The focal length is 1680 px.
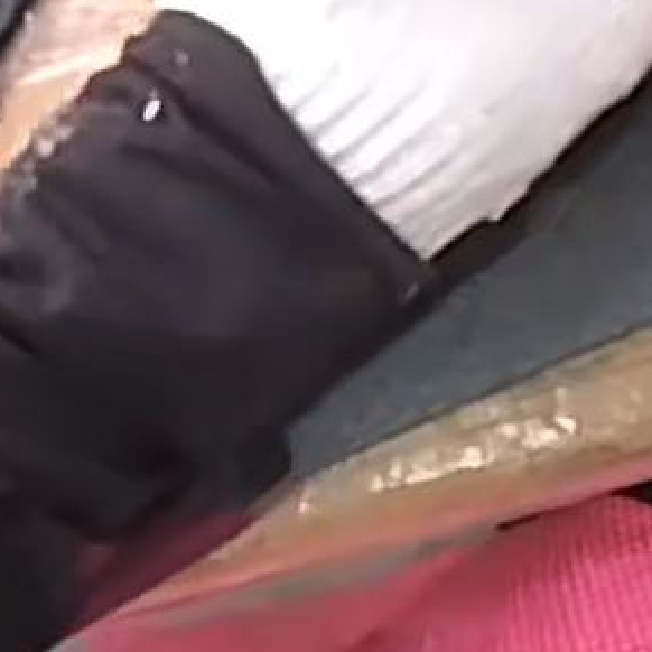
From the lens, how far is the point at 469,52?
244 millimetres

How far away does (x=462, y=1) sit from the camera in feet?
0.80

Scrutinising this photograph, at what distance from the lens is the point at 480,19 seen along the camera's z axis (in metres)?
0.24

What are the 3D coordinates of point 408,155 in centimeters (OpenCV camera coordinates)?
(1.2, -2.5, 24.6)

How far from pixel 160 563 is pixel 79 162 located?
0.300 feet

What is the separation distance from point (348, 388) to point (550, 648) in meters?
0.12

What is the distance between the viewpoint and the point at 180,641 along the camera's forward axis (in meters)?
0.59

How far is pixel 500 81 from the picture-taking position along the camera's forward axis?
246mm

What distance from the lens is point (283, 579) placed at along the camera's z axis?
1.168 ft

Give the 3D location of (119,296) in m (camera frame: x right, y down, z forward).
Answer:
(-0.029, -0.004, 0.243)

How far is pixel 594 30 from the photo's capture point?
0.26 metres

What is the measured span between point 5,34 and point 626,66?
0.16m

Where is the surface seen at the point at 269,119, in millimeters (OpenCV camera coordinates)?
(-8, -30, 243)

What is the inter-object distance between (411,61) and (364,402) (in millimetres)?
110

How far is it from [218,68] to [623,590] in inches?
8.43

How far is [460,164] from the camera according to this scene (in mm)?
249

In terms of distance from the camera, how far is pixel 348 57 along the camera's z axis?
0.24m
